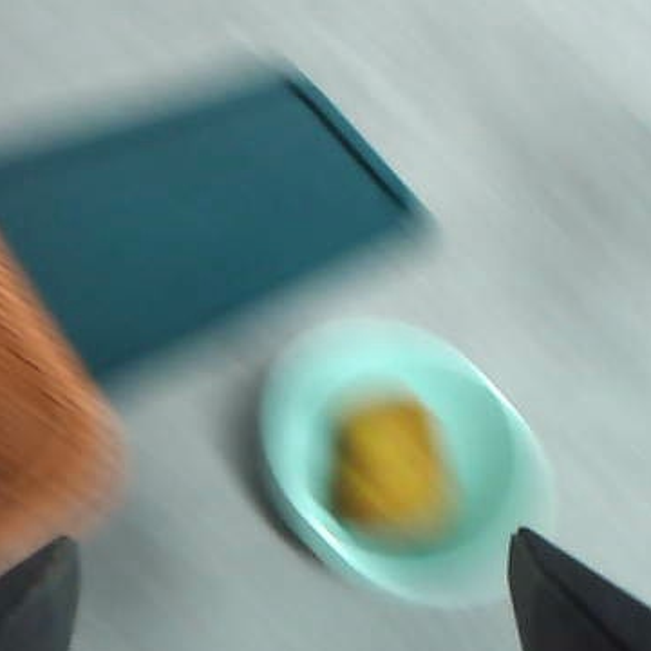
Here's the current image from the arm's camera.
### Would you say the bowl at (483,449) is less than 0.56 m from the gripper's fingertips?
Yes.

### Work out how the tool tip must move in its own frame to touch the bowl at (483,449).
0.089 m to the right / 0.110 m down / 0.253 m forward.

